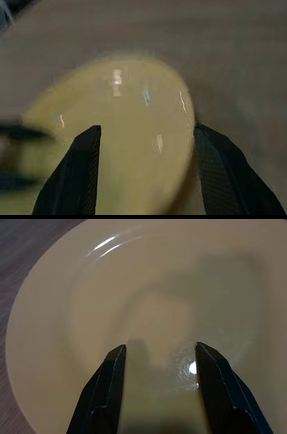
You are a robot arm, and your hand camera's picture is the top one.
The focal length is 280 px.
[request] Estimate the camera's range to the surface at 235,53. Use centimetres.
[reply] Approx. 28.7 cm
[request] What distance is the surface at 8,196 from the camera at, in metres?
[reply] Approx. 0.234 m
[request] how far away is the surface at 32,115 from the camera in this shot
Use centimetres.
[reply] Approx. 30.9 cm
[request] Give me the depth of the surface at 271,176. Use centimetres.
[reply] Approx. 18.3 cm
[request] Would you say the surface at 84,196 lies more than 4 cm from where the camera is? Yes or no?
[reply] Yes
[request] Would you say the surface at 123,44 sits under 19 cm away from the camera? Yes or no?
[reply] No
